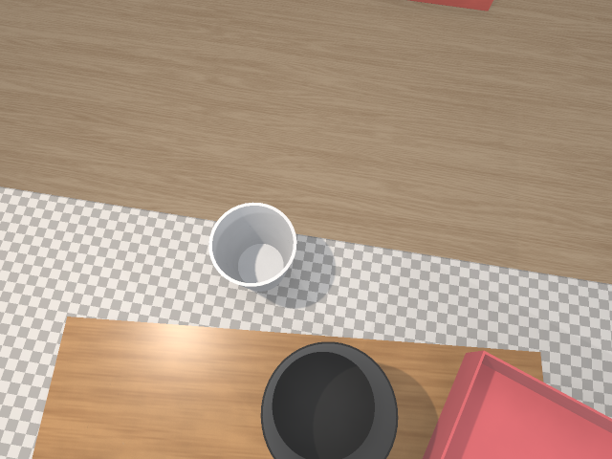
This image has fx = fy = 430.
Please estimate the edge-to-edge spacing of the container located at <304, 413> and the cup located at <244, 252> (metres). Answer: 0.062 m
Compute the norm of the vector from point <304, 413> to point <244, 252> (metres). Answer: 0.173 m
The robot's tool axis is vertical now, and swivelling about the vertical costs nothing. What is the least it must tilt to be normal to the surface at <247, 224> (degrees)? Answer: 82 degrees
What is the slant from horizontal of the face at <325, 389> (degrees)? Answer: 0 degrees
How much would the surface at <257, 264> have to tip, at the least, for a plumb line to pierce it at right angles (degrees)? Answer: 0 degrees
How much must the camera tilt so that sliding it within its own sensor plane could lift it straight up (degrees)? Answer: 71 degrees
